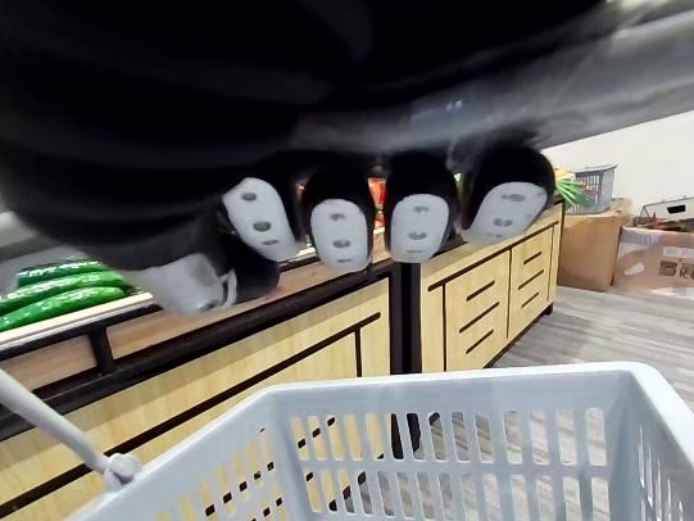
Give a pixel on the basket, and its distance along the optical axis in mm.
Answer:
[448, 393], 251 mm

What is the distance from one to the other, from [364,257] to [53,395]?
0.493 meters

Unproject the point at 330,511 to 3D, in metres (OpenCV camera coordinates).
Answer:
(-0.013, 0.190, 0.288)

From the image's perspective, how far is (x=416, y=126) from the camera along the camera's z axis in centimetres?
7.3

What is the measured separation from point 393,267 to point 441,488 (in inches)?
26.57

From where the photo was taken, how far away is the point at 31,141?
53 millimetres

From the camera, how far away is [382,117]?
0.072 metres

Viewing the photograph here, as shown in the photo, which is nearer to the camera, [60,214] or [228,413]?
[60,214]

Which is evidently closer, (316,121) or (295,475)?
(316,121)

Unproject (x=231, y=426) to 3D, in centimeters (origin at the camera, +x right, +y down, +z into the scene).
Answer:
(-7.8, 11.3, 25.9)

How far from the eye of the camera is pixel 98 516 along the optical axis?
0.663ft

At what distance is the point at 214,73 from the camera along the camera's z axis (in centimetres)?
5.4

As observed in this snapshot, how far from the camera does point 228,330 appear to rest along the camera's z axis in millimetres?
646

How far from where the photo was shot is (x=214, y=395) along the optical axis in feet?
2.086

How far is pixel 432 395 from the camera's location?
0.254 m

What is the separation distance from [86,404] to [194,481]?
33.2 cm

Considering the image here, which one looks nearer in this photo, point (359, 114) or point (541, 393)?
point (359, 114)

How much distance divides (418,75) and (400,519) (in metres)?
0.294
